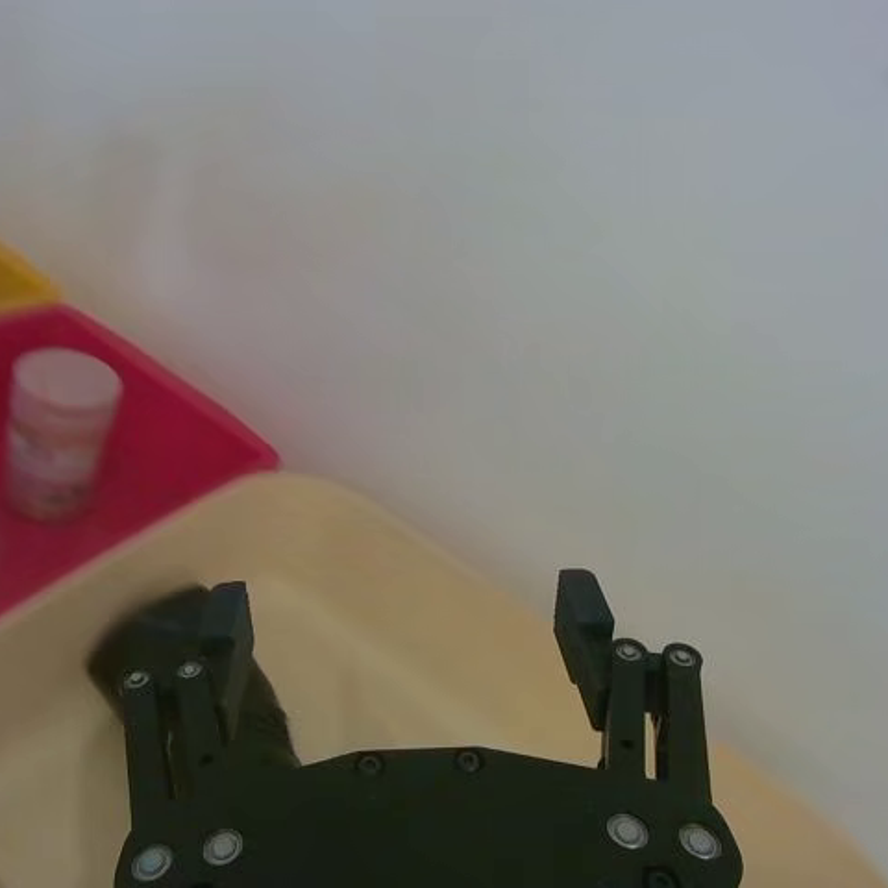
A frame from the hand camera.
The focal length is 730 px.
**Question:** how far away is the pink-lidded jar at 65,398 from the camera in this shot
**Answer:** Its depth is about 34.3 centimeters.

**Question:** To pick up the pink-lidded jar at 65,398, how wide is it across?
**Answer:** Somewhere near 4.6 centimeters.

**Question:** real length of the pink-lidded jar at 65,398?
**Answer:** I'd guess 8.8 centimeters.

